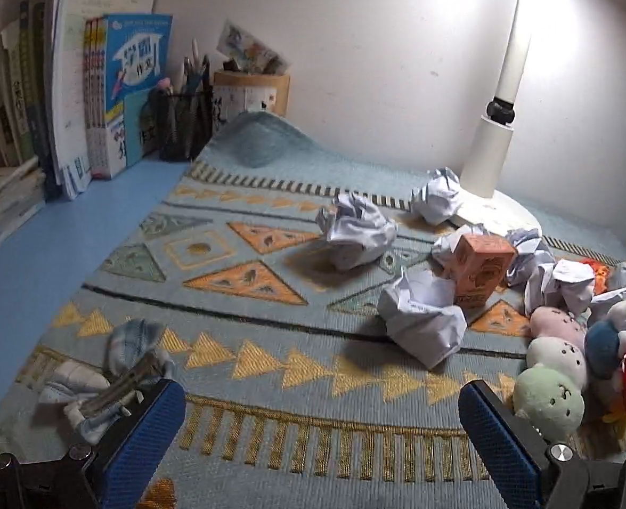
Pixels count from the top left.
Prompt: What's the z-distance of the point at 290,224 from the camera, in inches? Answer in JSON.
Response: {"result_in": 11.4}

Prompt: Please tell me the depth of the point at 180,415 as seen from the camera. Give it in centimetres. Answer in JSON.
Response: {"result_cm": 9.6}

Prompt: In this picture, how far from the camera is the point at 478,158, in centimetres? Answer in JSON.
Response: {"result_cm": 35.6}

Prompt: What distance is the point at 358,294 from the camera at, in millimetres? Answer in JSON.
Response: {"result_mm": 223}

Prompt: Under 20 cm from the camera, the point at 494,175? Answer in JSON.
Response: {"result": false}

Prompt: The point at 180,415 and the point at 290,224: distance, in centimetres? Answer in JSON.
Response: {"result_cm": 21.1}

